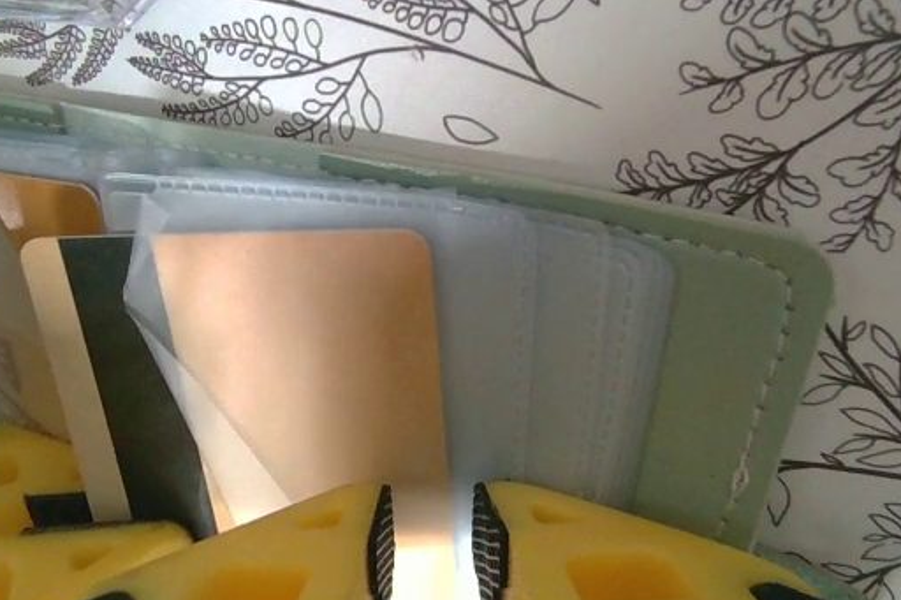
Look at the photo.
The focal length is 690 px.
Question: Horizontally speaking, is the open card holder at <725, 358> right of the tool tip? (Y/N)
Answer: Y

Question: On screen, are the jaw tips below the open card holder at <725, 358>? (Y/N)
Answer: Y

